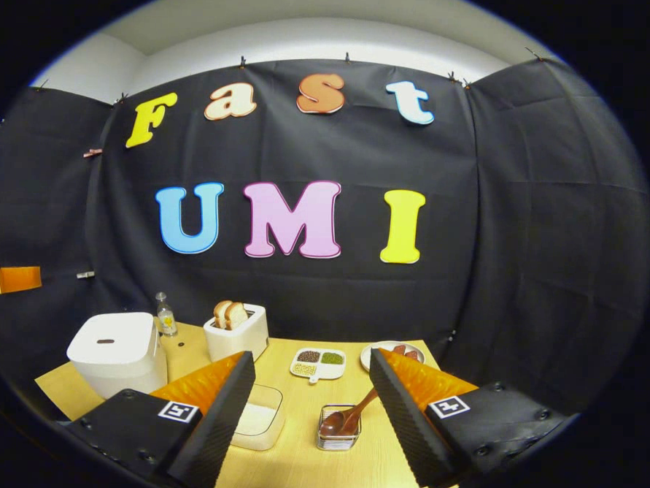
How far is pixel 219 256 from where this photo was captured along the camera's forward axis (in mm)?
840

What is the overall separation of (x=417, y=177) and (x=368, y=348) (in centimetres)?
74.7

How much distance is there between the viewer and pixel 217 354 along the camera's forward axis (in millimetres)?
537

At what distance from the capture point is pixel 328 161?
2.735 feet

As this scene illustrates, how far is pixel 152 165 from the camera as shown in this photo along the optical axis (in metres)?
0.746

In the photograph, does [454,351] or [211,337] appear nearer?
[211,337]

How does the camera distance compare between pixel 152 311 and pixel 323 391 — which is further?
pixel 152 311

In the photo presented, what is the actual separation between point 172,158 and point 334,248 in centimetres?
79.8

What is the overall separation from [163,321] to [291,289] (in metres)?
0.517

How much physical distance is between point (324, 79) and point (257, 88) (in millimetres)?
303

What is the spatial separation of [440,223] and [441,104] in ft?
2.271

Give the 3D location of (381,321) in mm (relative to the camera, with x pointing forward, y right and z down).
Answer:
(891, 234, 354)

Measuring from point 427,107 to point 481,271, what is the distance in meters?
0.878

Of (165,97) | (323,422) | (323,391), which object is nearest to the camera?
(323,422)

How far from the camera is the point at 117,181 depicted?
71.6cm

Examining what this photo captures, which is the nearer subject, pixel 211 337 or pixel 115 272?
pixel 211 337

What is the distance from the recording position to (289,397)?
456 mm

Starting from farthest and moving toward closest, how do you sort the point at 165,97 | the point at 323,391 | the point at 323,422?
the point at 165,97 → the point at 323,391 → the point at 323,422

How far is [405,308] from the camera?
892mm

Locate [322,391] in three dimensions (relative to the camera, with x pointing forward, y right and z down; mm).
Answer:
(488, 2, 425)

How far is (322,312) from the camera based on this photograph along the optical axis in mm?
880

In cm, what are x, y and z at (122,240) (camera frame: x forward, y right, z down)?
(75.0, -89.4, -2.5)

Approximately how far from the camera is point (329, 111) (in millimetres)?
823
